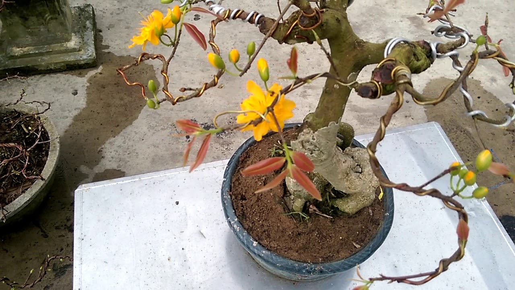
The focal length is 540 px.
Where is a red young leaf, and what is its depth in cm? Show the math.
Pixel: (264, 166)
Edge pixels: (241, 173), (286, 159)
Size in the image = √((286 - 241)² + (173 - 159)²) = 47 px
Physical size ≈ 3.8 cm
Depth = focal length · physical size / size in the image = 540 · 3.8 / 47 = 43.7 cm
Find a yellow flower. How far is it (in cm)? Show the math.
Pixel: (261, 106)
Edge pixels: (241, 129), (283, 95)
Size in the image = √((283 - 241)² + (129 - 95)²) = 54 px
Physical size ≈ 4.5 cm
Depth = focal length · physical size / size in the image = 540 · 4.5 / 54 = 45.0 cm
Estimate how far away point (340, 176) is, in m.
0.606
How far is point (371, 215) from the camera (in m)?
0.659
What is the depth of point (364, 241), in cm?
63.4
